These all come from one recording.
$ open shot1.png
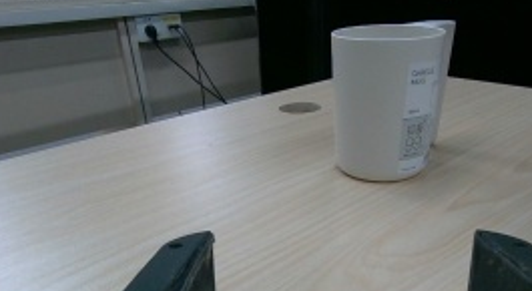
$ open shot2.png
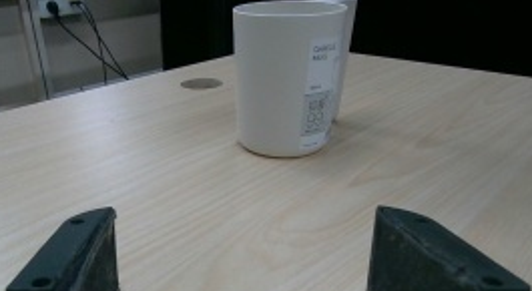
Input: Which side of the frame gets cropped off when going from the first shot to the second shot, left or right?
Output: left
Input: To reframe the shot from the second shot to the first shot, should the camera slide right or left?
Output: left
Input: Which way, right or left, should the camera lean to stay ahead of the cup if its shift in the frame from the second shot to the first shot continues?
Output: right
